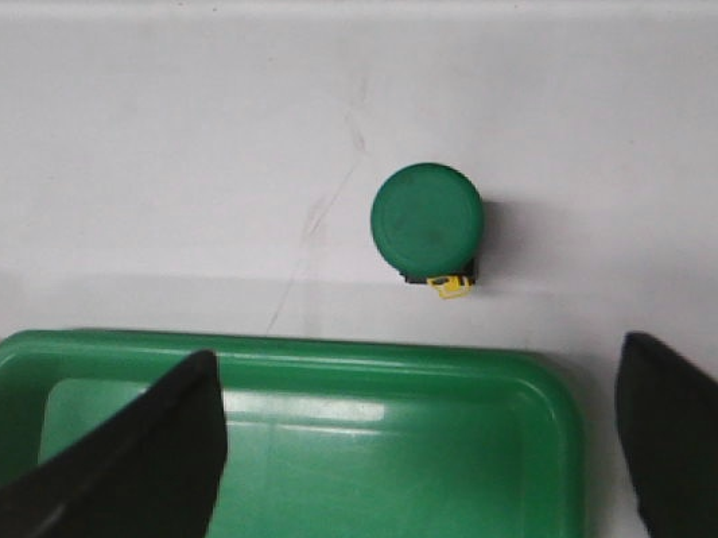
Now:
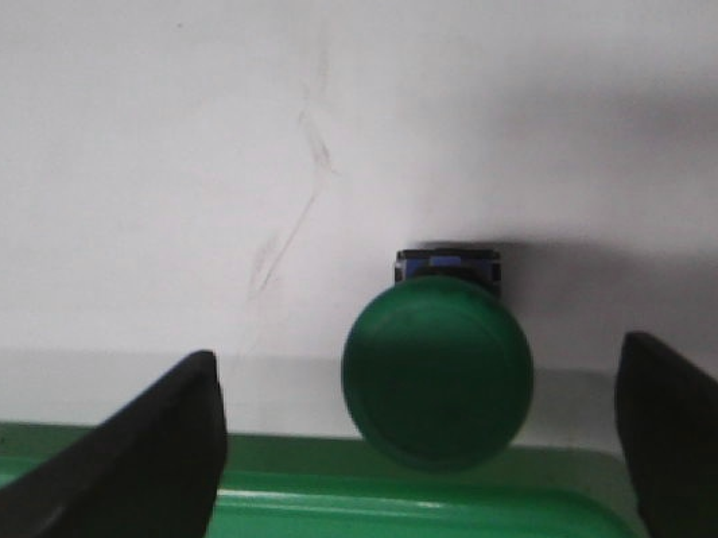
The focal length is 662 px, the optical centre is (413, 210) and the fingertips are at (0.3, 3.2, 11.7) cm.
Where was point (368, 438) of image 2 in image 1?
[385, 254]
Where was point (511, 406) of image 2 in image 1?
[471, 229]
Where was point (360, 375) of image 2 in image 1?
[380, 219]
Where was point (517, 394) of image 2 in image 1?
[474, 228]
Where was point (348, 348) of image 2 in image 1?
[374, 204]
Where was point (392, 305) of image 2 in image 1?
[400, 177]
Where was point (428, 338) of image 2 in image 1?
[421, 194]
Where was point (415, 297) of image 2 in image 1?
[414, 172]
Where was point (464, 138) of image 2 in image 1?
[455, 130]
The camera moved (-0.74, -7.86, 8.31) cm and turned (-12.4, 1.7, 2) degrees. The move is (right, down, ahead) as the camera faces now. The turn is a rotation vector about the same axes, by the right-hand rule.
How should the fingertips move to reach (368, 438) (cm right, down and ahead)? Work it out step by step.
Match in image 1: (385, 254)
Lens distortion: small
With the camera's turn undone = (385, 254) rotated by (12.4, -1.7, -2) degrees = (364, 111)
Shift in y = 111 - 438 = -327 px
Pixels from centre = 111 - 210 = -99 px
Depth = (focal length * move down - pixels from centre * move ahead) / shift = (662 * (-7.86) - (-99) * 8.31) / (-327) = (-5203.32 - (-822.69)) / (-327) = -4380.63 / (-327) = 13.4 cm
Right of the camera = (x - centre x) * depth / focal length = (368 - 413) * 13.4 / 662 = -0.9 cm
Down from the camera = (y - centre y) * depth / focal length = (438 - 210) * 13.4 / 662 = 4.6 cm
Offset = (right, down, depth) - fingertips = (-0.9, 4.6, 13.4) - (0.3, 3.2, 11.7) = (-1.2, 1.4, 1.7) cm
Between the fingers? no
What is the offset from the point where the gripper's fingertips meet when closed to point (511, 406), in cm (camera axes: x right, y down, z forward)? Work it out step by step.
Match in image 1: (471, 229)
Lens distortion: small
With the camera's turn undone = (471, 229) rotated by (12.4, -1.7, -2) degrees = (450, 83)
Shift in y = 83 - 406 = -323 px
Pixels from centre = 83 - 210 = -127 px
Depth = (focal length * move down - pixels from centre * move ahead) / shift = (662 * (-7.86) - (-127) * 8.31) / (-323) = (-5203.32 - (-1055.37)) / (-323) = -4147.95 / (-323) = 12.8 cm
Right of the camera = (x - centre x) * depth / focal length = (511 - 413) * 12.8 / 662 = 1.9 cm
Down from the camera = (y - centre y) * depth / focal length = (406 - 210) * 12.8 / 662 = 3.8 cm
Offset = (right, down, depth) - fingertips = (1.9, 3.8, 12.8) - (0.3, 3.2, 11.7) = (1.6, 0.6, 1.1) cm
Between the fingers? maybe
